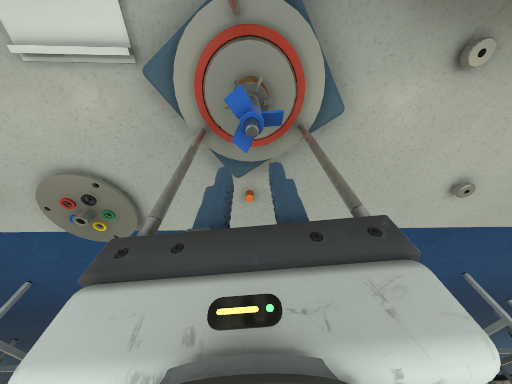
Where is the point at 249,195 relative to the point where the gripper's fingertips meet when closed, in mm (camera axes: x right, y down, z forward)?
(-7, 20, 177)

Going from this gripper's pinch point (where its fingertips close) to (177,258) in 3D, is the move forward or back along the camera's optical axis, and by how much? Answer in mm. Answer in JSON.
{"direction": "back", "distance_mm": 95}

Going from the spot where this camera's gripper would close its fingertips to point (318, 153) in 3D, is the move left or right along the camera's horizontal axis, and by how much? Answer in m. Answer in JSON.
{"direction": "right", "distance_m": 0.057}

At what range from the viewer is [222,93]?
204mm

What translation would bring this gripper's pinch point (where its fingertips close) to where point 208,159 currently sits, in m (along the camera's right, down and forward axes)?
(-0.072, -0.038, 0.153)

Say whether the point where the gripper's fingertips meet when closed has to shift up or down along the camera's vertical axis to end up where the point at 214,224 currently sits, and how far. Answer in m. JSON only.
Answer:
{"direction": "down", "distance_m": 0.030}

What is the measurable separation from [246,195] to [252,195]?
0.010 meters

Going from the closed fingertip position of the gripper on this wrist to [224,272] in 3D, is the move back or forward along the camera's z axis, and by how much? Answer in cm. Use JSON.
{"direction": "back", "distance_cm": 10.0}

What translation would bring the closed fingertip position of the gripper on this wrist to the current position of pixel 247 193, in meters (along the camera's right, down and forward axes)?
(-0.011, 0.016, 0.182)

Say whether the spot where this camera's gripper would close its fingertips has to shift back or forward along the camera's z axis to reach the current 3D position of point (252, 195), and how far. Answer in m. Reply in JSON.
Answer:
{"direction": "forward", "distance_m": 0.179}

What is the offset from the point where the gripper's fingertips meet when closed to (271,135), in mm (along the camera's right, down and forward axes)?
(23, -53, 72)

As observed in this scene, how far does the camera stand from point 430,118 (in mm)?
290

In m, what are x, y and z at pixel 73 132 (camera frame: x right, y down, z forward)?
(-0.263, -0.086, 0.285)

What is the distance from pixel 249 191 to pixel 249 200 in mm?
16

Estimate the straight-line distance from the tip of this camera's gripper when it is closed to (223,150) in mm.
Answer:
102

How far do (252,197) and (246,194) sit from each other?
0.48 inches

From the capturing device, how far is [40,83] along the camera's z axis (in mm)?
248

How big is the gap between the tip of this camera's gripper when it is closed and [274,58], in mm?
118

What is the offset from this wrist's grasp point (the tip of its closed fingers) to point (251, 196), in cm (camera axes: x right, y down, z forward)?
(-0.3, 2.2, 17.8)

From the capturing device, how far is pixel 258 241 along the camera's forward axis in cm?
7.1
